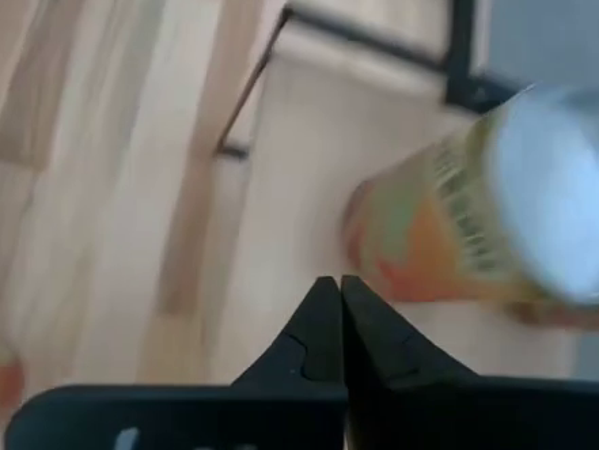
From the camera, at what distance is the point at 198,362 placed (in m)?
0.319

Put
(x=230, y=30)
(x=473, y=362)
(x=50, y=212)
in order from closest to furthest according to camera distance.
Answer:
(x=473, y=362) < (x=50, y=212) < (x=230, y=30)

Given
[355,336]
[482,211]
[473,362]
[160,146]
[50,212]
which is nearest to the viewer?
[355,336]

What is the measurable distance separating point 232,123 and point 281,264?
0.646 ft

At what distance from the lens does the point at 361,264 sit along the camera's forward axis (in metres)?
0.200

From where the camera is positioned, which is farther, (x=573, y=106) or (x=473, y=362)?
(x=473, y=362)

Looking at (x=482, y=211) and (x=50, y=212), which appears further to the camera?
(x=50, y=212)

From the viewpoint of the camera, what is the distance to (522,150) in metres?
0.126

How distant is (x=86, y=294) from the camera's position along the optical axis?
0.302m

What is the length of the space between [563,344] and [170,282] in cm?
25.2

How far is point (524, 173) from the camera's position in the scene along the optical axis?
0.124m

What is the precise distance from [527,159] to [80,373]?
29.6 centimetres

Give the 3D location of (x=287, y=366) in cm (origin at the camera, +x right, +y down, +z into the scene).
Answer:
(-0.2, 2.0, 6.3)

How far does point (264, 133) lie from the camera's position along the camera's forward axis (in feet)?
0.669

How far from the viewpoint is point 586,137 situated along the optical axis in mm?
139

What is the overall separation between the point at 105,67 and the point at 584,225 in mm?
334

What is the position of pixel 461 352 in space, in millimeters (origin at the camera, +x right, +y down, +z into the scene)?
(79, 63, 217)

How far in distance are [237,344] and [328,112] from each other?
0.386ft

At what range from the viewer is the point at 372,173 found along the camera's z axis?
0.718 ft

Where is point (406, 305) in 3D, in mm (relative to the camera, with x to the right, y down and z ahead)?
(51, 38, 212)

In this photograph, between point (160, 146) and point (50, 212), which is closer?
point (50, 212)

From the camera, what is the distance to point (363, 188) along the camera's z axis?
8.14 inches

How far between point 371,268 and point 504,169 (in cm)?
8.3
